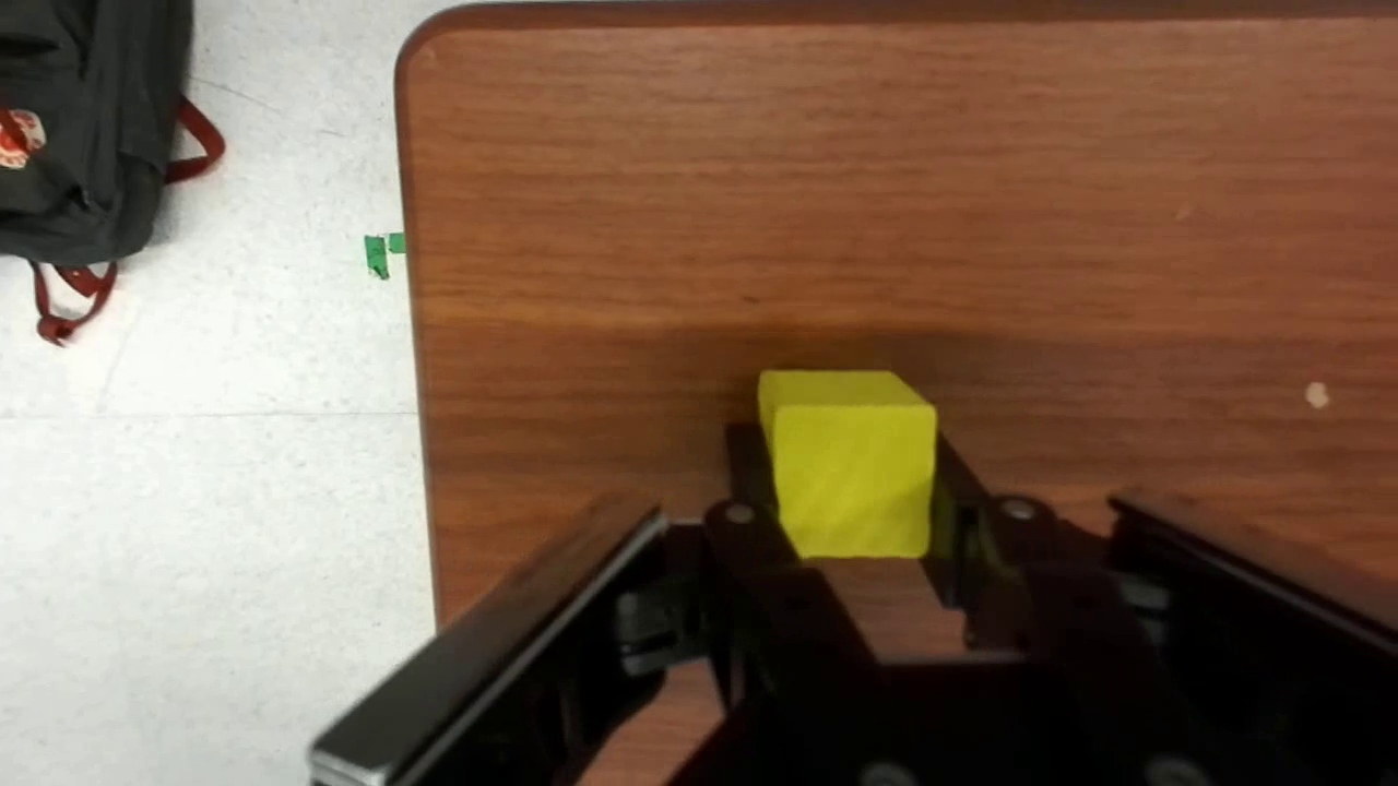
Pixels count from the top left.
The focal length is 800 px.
How much jaw opening does the yellow plush toy require? -> 0.029 metres
